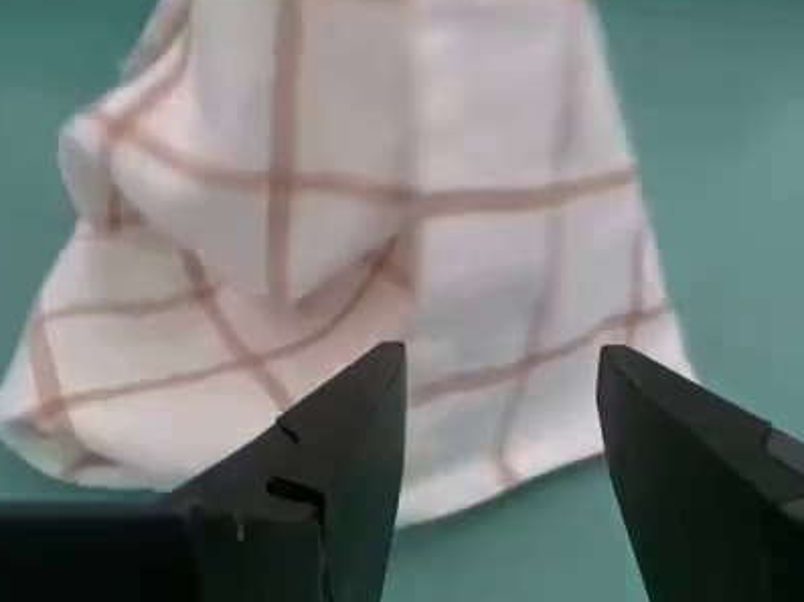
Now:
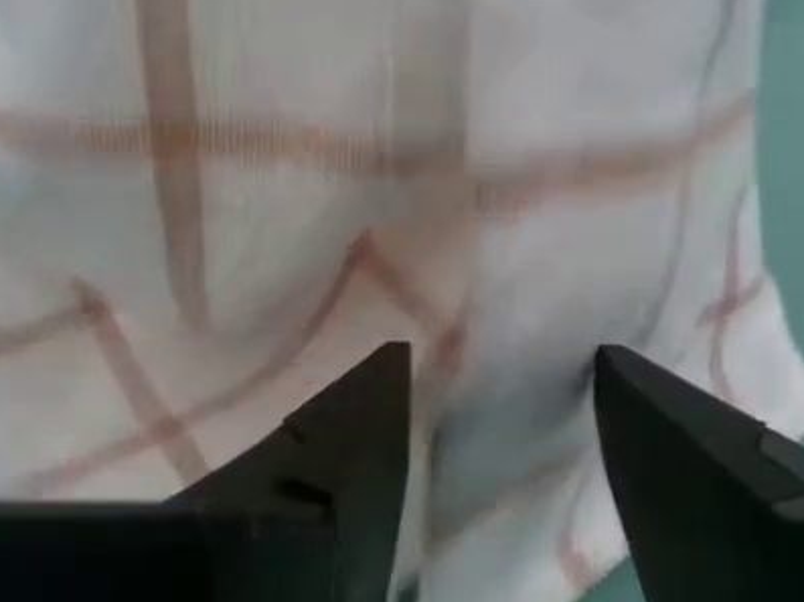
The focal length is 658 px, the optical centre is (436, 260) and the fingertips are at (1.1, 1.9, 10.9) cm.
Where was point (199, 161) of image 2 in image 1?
[292, 195]
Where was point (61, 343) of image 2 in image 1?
[184, 312]
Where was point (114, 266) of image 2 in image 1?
[235, 259]
